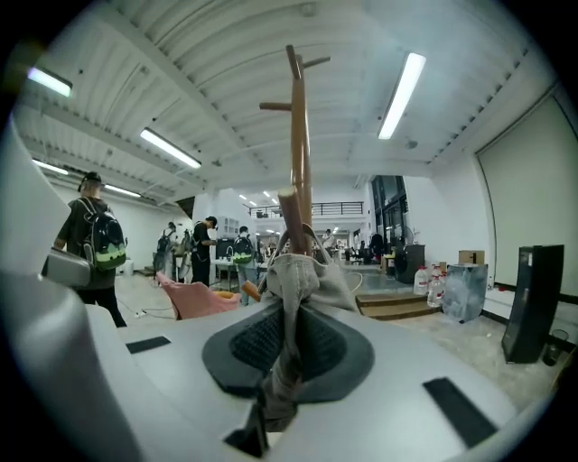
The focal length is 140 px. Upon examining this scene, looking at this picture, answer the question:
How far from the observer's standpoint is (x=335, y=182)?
5.22 meters

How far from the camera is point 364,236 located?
17.408 feet

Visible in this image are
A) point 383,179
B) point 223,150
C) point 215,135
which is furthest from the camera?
point 383,179

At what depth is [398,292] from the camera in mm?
2391

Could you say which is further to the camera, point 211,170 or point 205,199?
point 205,199

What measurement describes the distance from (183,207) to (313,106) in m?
5.51

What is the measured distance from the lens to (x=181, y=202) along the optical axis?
4611 millimetres

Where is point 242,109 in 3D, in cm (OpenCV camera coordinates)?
(-74.9, -188.9, 163.3)

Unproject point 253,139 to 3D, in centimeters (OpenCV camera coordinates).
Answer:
(-73.4, -180.0, 232.5)

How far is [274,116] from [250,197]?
10.714ft

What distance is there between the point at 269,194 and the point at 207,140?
2.75 meters

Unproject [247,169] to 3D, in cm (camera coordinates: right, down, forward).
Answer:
(-116.2, -165.0, 334.4)

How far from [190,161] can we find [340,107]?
2.80 metres

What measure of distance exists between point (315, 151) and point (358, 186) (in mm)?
3230

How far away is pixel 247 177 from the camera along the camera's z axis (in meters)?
3.55

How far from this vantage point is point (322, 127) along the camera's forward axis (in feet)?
6.64

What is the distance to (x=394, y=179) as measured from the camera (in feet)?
13.79

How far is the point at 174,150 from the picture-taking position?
1.72 metres

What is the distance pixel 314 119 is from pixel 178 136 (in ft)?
8.56

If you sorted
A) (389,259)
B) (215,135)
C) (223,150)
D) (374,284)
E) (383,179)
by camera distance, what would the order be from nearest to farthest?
(215,135)
(223,150)
(374,284)
(389,259)
(383,179)

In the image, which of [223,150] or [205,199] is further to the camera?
[205,199]

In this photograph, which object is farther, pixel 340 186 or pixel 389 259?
pixel 340 186

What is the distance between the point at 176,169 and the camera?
9.541 feet
